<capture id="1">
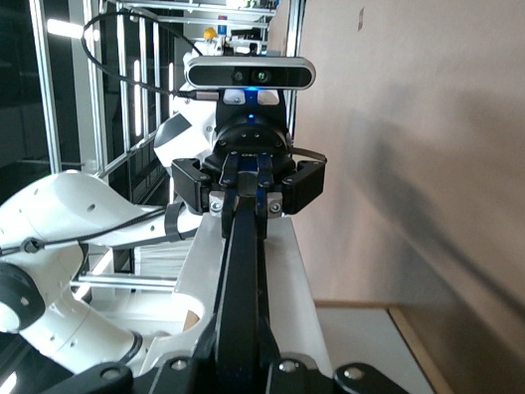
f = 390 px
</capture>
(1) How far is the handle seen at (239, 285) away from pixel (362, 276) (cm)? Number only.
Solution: 37.3
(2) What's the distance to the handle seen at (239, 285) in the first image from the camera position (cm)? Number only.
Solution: 16.3
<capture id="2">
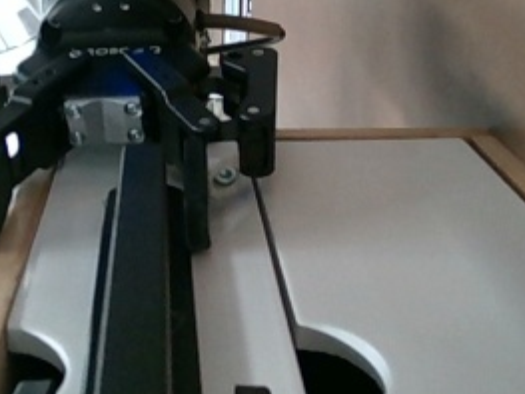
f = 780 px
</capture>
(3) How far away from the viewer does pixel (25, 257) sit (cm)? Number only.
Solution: 23.6
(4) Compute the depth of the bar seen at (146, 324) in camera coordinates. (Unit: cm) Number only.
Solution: 16.6
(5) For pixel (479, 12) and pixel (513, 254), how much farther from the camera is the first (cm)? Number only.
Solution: 11.2
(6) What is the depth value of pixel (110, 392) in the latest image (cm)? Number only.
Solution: 14.8
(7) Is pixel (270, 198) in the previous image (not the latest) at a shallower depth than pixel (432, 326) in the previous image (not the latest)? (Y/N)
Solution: Y
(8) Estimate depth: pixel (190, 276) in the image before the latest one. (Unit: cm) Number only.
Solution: 21.9
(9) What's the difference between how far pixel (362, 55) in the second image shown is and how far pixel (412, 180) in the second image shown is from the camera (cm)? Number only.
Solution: 27.7
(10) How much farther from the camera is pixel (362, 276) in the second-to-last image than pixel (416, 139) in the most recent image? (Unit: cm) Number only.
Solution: 15.2
